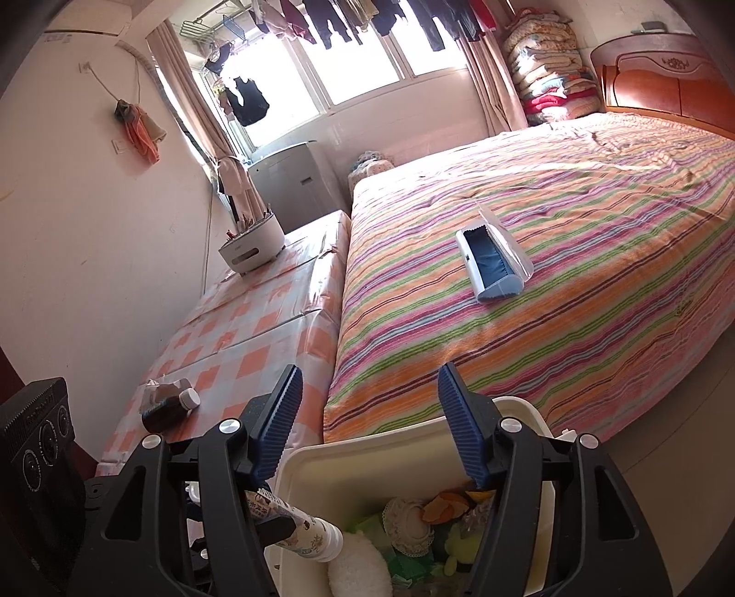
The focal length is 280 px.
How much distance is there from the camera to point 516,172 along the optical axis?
0.583 metres

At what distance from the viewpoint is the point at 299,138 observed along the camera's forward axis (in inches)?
89.06

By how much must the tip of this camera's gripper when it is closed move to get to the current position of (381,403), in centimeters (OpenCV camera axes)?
(1.1, 6.1, 13.1)

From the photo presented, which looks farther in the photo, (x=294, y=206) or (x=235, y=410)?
(x=294, y=206)

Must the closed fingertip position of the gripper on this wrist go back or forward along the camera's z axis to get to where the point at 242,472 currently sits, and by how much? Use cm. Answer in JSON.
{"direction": "back", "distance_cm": 7.1}

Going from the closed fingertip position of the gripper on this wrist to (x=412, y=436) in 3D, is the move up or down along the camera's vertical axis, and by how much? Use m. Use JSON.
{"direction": "down", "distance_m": 0.066}

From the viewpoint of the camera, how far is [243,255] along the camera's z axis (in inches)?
31.17

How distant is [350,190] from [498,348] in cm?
223.7

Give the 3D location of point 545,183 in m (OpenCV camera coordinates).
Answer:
(0.368, -0.245, 0.466)

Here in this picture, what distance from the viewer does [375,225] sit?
66.6 centimetres

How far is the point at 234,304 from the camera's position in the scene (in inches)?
26.14

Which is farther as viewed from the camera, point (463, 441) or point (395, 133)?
point (395, 133)

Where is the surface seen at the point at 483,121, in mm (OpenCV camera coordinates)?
(1097, -1727, 2148)

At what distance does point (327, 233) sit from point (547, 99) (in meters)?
2.164

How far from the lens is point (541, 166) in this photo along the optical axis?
0.560m

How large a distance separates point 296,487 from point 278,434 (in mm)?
169

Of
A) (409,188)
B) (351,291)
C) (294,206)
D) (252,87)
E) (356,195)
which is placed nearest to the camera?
(351,291)

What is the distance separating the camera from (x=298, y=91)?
2.041m

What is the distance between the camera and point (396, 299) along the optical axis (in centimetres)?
35.9

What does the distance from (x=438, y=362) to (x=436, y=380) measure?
18 millimetres

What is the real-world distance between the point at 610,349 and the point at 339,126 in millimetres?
2642

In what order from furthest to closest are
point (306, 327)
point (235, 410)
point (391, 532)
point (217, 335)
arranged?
point (217, 335)
point (306, 327)
point (235, 410)
point (391, 532)

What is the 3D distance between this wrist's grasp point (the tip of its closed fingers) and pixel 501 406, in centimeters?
11.8

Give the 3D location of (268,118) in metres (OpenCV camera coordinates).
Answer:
(-0.962, -1.767, 2.176)

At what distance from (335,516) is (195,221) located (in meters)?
1.469

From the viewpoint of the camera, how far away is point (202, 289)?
1151mm

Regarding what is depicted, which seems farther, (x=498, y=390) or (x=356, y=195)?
(x=356, y=195)
